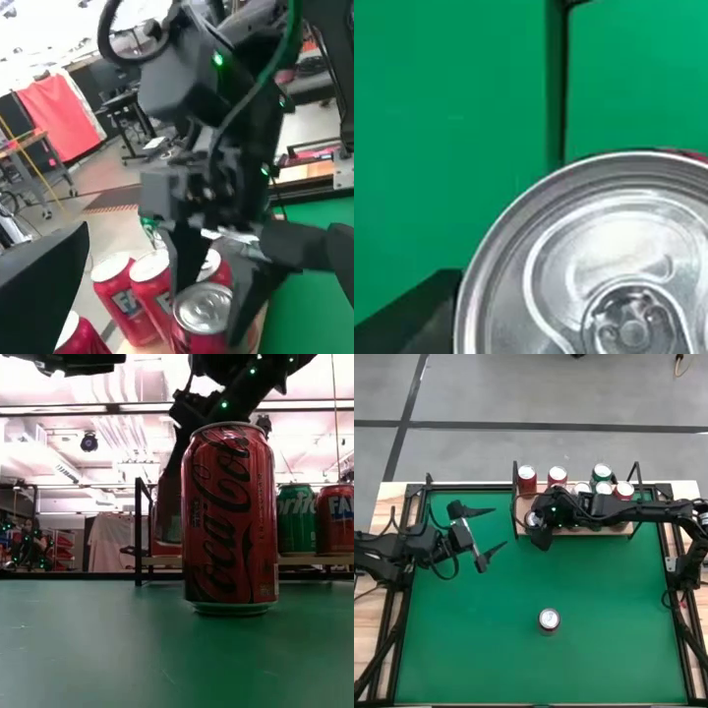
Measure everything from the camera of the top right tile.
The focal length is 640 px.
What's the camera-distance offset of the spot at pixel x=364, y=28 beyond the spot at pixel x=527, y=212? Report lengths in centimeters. 25.3
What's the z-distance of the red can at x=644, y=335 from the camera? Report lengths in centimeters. 8.5
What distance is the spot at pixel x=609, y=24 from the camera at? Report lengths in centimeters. 34.5
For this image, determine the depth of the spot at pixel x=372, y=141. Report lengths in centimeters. 31.6
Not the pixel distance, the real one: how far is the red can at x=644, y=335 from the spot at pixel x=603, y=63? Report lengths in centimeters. 26.2
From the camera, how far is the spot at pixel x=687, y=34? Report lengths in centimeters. 34.1
